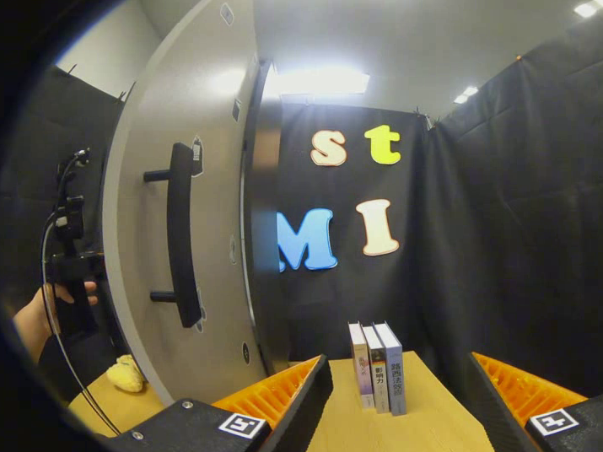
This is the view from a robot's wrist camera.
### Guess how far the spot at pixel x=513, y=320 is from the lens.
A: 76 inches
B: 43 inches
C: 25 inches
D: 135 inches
C: 25 inches

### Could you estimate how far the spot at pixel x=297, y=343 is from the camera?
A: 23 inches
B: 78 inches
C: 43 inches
C: 43 inches

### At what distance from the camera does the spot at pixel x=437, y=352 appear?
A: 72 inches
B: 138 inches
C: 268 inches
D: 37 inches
D: 37 inches

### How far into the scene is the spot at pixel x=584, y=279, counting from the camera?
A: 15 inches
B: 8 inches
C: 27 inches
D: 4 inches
A: 15 inches

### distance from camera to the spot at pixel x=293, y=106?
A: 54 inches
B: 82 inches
A: 54 inches

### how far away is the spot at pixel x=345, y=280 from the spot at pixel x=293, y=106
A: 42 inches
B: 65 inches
A: 42 inches

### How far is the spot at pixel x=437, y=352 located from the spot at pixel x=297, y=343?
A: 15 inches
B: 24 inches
B: 24 inches

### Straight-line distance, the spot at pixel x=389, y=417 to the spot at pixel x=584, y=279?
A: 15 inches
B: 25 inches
B: 25 inches

